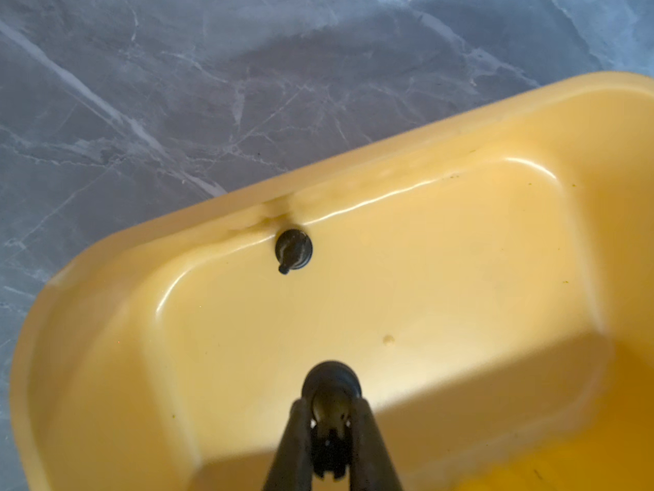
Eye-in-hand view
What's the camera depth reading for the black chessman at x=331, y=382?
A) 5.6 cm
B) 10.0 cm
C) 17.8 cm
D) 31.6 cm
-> B
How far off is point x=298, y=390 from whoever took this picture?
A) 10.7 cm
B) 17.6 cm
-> B
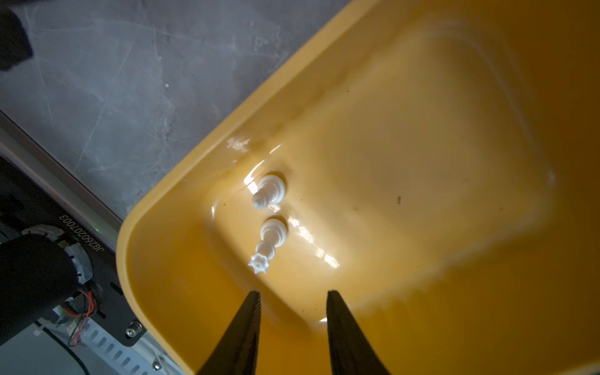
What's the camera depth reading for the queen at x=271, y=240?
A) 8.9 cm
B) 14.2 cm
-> B
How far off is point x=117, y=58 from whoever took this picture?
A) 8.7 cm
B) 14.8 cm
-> B
